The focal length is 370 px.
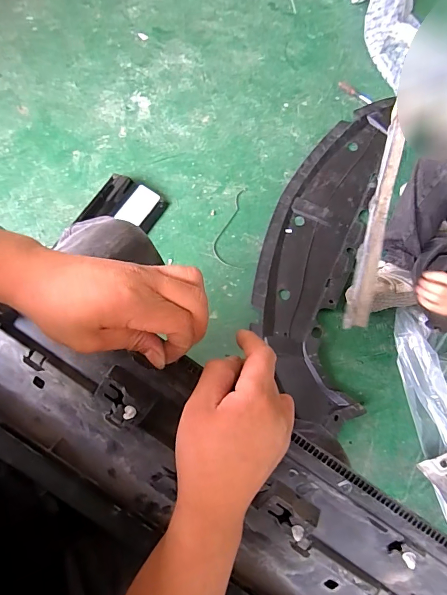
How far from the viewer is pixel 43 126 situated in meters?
1.376

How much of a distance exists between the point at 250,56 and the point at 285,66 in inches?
5.89

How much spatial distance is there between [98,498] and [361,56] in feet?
5.792

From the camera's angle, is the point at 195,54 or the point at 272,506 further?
the point at 195,54

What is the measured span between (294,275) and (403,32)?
1229mm

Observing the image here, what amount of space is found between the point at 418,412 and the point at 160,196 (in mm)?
1011

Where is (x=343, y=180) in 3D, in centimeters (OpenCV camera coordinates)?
(41.4, -40.0, 129.0)

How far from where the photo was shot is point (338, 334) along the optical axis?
1.064 metres

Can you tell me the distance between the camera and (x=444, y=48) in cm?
159.3

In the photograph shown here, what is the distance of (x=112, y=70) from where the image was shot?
147.8 cm

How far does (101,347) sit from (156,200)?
1001 mm

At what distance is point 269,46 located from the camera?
1.552 m

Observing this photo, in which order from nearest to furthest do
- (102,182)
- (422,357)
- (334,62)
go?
(422,357), (102,182), (334,62)

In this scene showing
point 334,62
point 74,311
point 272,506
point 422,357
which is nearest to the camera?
point 74,311

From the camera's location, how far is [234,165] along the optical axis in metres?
1.312

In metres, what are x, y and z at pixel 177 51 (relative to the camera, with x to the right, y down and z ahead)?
(-0.181, -0.973, 1.539)

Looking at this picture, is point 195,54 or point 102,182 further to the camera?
point 195,54

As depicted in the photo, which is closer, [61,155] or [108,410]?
[108,410]

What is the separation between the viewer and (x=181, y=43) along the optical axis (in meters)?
1.559

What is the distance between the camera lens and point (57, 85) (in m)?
1.452

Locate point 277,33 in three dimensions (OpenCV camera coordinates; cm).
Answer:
(22.5, -108.5, 159.1)

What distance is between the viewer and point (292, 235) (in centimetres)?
121.0

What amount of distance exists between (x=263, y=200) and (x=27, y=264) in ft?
3.470
